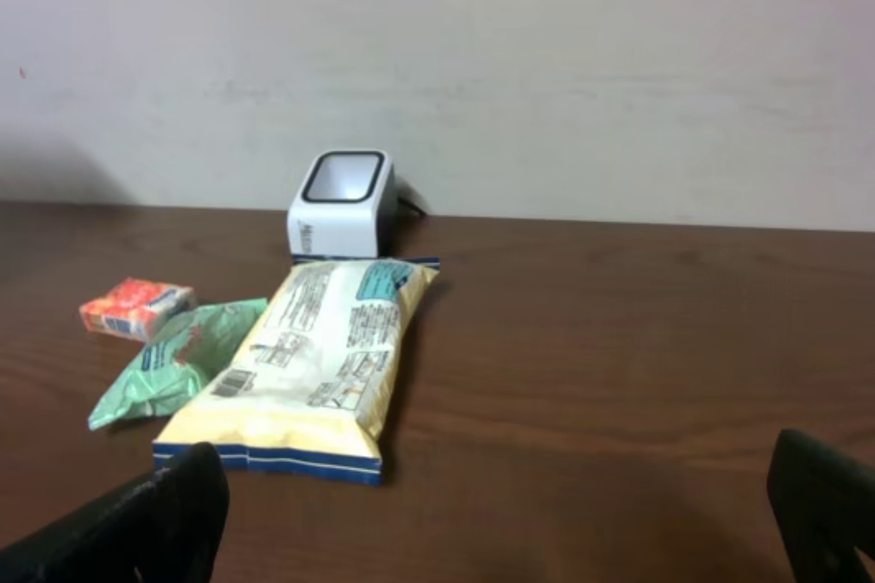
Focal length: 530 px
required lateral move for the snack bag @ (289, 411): left
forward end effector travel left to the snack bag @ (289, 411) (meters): 0.170
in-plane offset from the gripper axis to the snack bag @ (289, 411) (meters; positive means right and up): [-0.111, -0.112]
